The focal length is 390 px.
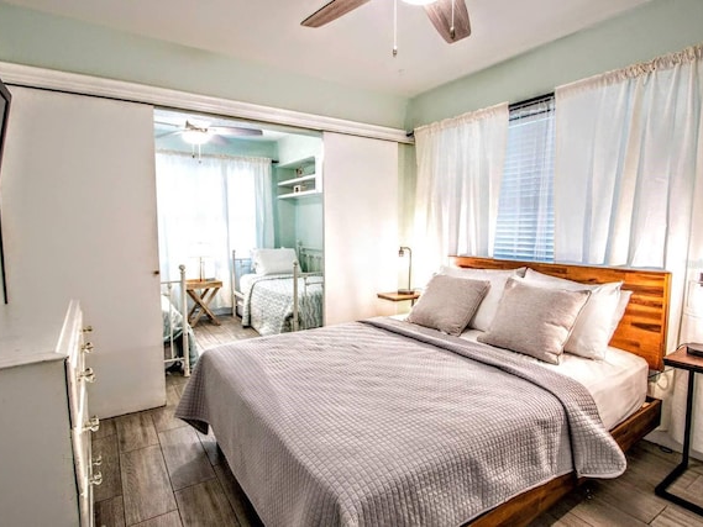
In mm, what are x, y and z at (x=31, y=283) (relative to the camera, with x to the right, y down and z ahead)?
(-1931, 120, 2286)

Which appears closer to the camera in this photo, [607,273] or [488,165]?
[607,273]

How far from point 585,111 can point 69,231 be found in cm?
332

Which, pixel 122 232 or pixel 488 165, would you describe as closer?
pixel 122 232

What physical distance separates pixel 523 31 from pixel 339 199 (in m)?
1.79

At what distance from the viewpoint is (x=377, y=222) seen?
3.74 metres

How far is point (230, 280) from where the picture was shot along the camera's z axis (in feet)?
17.9

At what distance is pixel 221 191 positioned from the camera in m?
5.30

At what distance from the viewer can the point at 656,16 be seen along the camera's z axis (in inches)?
87.6

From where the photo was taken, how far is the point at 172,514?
172 centimetres

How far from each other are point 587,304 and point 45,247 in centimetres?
319

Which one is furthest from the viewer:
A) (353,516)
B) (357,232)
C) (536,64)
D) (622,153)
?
(357,232)

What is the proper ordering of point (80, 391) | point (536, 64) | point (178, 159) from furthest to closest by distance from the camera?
1. point (178, 159)
2. point (536, 64)
3. point (80, 391)

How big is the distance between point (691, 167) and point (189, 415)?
9.78 feet

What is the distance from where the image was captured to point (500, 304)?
237cm

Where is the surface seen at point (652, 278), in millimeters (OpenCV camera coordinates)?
(1649, 82, 2197)

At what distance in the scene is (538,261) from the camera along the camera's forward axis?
2896mm

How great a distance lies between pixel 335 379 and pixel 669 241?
6.47ft

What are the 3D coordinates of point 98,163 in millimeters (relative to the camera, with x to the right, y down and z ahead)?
(-1617, -638, 2432)

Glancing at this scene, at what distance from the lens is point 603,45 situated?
2.45 meters

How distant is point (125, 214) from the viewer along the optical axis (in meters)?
2.54

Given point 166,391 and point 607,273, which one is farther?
point 166,391

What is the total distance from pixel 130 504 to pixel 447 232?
290 cm
